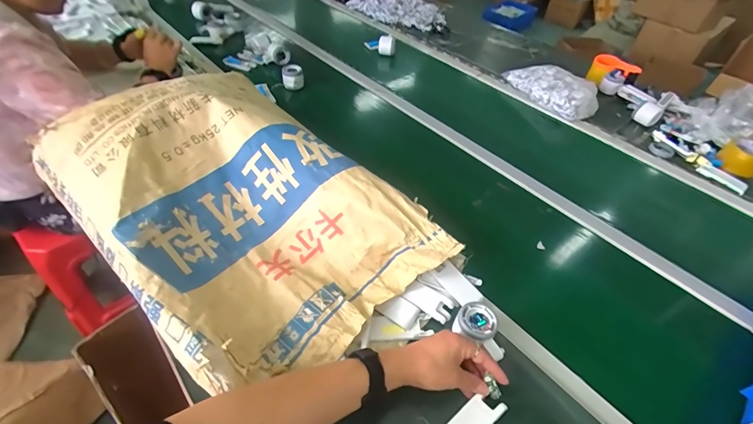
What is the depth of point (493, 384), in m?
0.498
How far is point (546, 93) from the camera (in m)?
1.076
